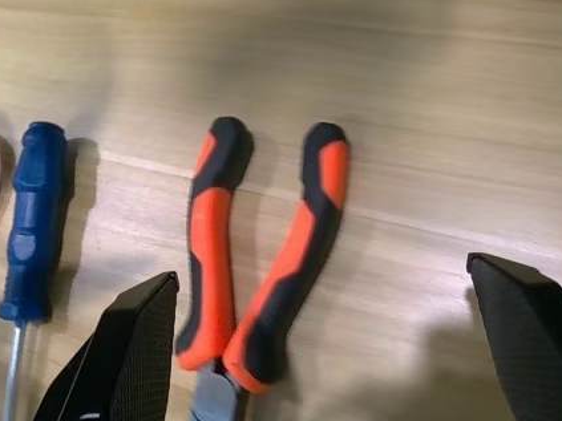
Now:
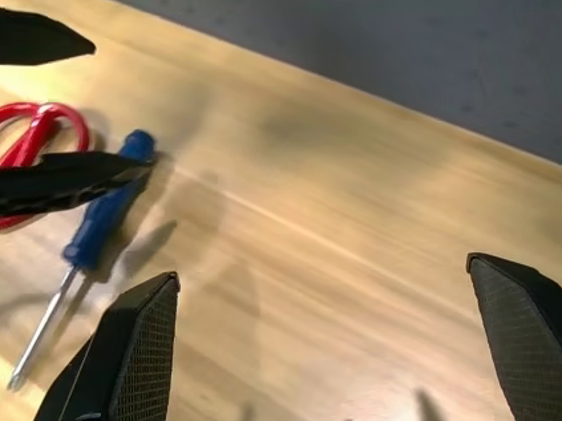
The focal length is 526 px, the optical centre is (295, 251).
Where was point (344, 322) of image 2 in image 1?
[367, 306]
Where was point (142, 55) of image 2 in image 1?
[20, 12]
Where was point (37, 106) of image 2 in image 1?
out of view
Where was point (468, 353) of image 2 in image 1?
hidden
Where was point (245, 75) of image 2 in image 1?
out of view
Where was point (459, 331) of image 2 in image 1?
hidden
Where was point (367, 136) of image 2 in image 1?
[330, 26]
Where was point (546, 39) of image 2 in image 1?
out of view
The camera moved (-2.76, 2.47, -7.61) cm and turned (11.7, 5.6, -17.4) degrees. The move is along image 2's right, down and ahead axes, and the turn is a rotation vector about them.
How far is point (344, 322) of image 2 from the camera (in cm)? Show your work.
Same point in image 1: (367, 306)
Lens distortion: small
Without the rotation = (367, 306) rotated by (-11.7, -5.6, 17.4) degrees = (281, 428)
Parallax in y = 428 − 322 = 106 px
Pixels from centre = 428 − 251 = 177 px
Depth = (focal length × move down − pixels from centre × move ahead) / parallax = (526 × 2.47 − 177 × (-7.61)) / 106 = (1299.22 − (-1346.97)) / 106 = 2646.19 / 106 = 25.0 cm
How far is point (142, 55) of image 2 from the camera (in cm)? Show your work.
Same point in image 1: (20, 12)
Lens distortion: small
Without the rotation = (20, 12) rotated by (-11.7, -5.6, 17.4) degrees = (46, 48)
Parallax in x = 46 − 142 = -96 px
Pixels from centre = 46 − 295 = -249 px
Depth = (focal length × move right − pixels from centre × move ahead) / parallax = (526 × (-2.76) − (-249) × (-7.61)) / (-96) = (-1451.76 − 1894.89) / (-96) = -3346.65 / (-96) = 34.9 cm
